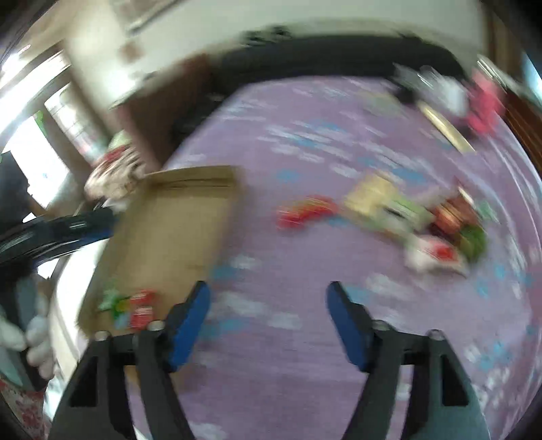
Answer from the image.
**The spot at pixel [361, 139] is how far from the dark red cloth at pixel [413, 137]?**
can't see any dark red cloth

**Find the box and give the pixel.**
[175, 223]

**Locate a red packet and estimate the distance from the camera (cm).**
[305, 209], 23.0 cm

